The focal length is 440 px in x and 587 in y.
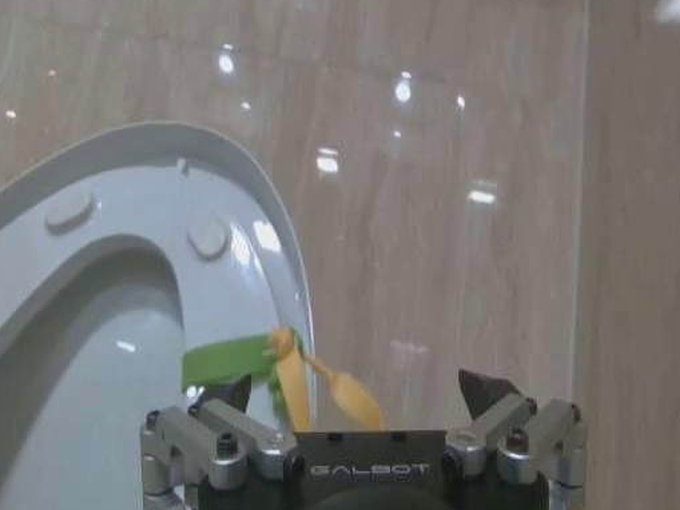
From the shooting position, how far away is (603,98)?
57.9cm

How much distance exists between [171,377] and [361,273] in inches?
12.55

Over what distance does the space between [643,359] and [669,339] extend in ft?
0.124

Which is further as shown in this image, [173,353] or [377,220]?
[377,220]

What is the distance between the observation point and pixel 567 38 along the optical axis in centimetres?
66.1

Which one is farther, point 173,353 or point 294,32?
point 294,32

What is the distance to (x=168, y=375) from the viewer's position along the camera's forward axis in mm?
347

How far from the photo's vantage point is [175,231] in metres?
0.364

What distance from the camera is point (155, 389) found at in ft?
1.133

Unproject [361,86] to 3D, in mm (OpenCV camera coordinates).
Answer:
(33, -198, 676)

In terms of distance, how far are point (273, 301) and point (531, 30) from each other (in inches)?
22.36

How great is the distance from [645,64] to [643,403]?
284 mm

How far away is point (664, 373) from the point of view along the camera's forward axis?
37.6cm

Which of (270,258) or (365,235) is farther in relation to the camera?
(365,235)

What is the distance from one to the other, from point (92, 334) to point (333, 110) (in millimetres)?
426

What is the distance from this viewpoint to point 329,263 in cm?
62.1

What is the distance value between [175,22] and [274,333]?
23.03 inches

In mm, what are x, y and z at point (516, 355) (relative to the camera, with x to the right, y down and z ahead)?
(229, 98, 562)

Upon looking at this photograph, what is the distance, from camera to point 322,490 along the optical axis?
11.3cm

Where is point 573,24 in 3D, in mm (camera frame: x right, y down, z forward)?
(361, -267, 665)

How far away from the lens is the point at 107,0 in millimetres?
736
